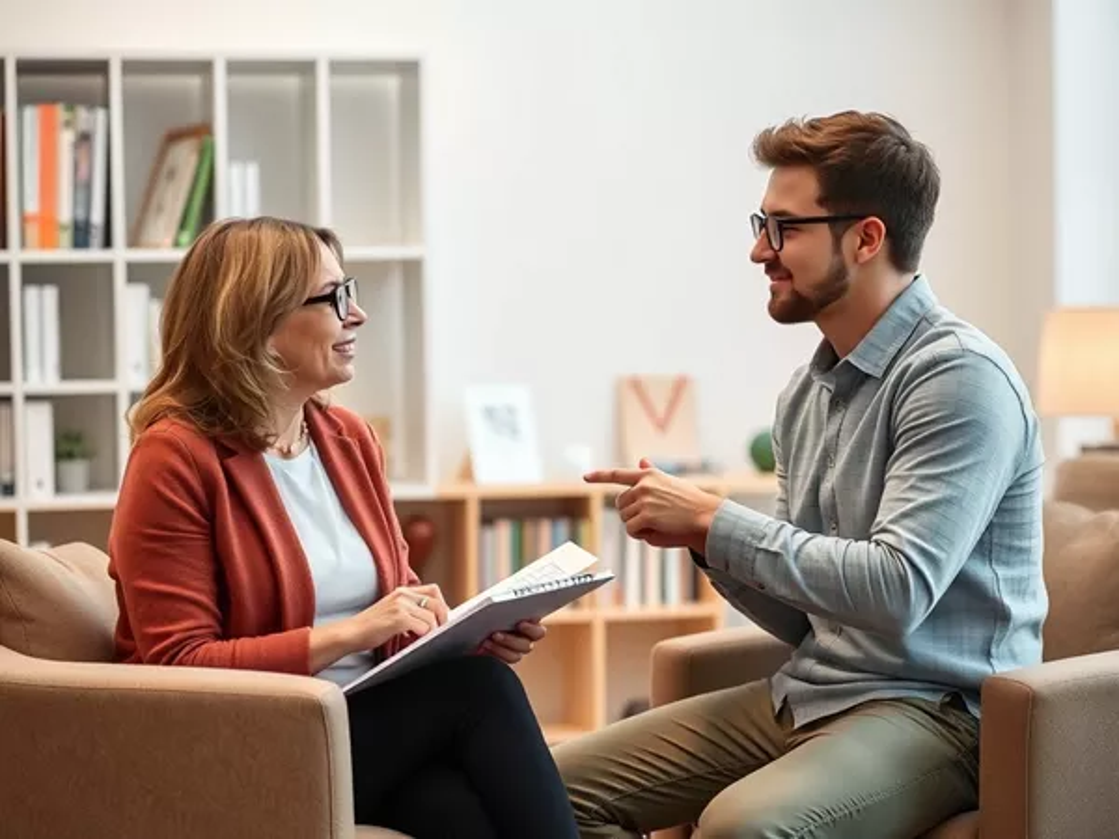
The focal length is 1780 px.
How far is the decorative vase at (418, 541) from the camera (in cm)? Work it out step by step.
Opposite edges: (408, 516), (422, 577)
Physical span ≈ 16.1 cm
Span in the image = √((422 − 408)² + (577 − 516)²) = 63 px
Distance = focal length × physical span ÷ span in the image = 1780 × 16.1 ÷ 63 = 454.9 cm
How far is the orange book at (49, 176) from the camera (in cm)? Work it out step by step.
Opposite edges: (49, 103), (49, 249)
Physical span ≈ 35.7 cm
Span in the image = 249 − 103 = 146 px
Distance = focal length × physical span ÷ span in the image = 1780 × 35.7 ÷ 146 = 435.2 cm
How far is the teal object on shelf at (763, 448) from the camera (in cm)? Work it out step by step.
Opposite edges: (761, 430), (766, 473)
Physical span ≈ 11.6 cm
Span in the image = √((766 − 761)² + (473 − 430)²) = 43 px
Distance = focal length × physical span ÷ span in the image = 1780 × 11.6 ÷ 43 = 480.2 cm
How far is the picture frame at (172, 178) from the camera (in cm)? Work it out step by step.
Opposite edges: (197, 124), (161, 248)
Physical span ≈ 32.4 cm
Span in the image = √((197 − 161)² + (248 − 124)²) = 129 px
Distance = focal length × physical span ÷ span in the image = 1780 × 32.4 ÷ 129 = 447.1 cm
